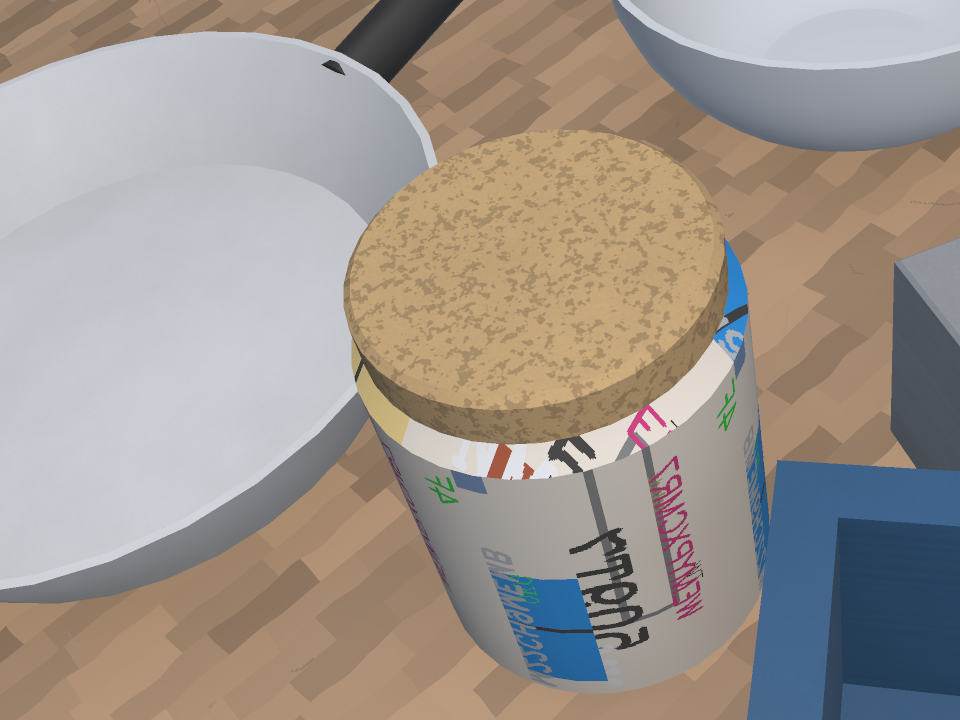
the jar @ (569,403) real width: 8.3 cm.
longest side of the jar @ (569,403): 13.8 cm.
